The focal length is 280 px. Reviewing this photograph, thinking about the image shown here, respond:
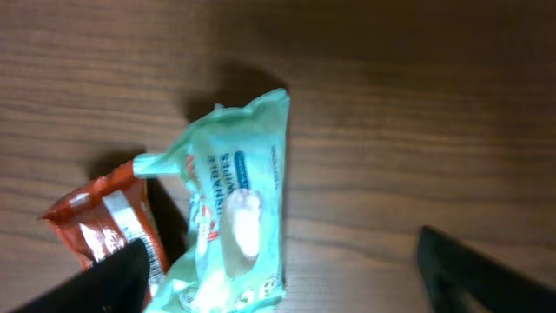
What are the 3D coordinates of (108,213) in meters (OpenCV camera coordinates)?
(-0.085, 0.029, 0.142)

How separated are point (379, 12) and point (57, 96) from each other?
0.597 ft

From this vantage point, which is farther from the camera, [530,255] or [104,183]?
[530,255]

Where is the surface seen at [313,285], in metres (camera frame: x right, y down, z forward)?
(0.025, 0.085, 0.183)

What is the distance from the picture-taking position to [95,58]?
0.15 m

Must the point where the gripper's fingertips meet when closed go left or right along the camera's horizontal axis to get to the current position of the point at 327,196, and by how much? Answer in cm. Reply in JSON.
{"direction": "right", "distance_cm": 3.2}

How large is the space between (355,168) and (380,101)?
4.1 centimetres

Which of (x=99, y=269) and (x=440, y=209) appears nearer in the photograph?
(x=99, y=269)

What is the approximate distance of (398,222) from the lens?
177mm

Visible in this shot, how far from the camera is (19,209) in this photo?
16.4cm

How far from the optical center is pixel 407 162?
17.0cm

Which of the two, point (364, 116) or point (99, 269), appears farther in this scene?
point (364, 116)

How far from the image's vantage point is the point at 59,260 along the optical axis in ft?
0.56

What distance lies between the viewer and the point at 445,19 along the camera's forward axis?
156 mm

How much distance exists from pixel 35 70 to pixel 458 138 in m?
0.24

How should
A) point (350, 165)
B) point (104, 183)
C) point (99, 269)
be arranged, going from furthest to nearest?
point (350, 165)
point (104, 183)
point (99, 269)

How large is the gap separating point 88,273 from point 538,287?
0.332 ft

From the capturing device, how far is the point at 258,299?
0.15 metres

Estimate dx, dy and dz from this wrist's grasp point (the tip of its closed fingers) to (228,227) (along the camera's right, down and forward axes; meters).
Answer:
(-0.021, -0.002, 0.033)

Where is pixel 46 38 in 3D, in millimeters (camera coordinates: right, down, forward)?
(-121, -62, 147)

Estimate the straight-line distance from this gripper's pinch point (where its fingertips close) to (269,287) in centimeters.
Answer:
6.5

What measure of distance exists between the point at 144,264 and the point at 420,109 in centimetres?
16.0

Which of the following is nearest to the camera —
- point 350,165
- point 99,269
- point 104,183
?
point 99,269

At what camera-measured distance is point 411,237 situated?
180mm

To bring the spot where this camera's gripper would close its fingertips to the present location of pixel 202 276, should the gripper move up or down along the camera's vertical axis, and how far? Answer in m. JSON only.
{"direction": "down", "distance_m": 0.023}

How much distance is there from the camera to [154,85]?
6.08 inches

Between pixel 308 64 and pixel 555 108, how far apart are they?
15.2 centimetres
